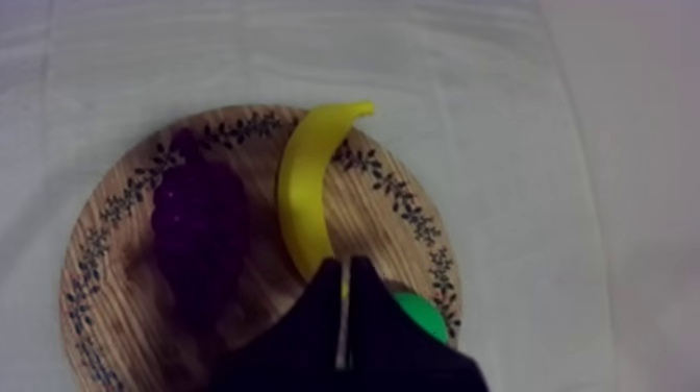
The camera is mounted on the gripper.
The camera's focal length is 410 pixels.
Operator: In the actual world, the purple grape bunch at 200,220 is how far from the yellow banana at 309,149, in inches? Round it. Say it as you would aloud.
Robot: three inches
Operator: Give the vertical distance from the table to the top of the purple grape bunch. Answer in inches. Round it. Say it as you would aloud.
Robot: two inches
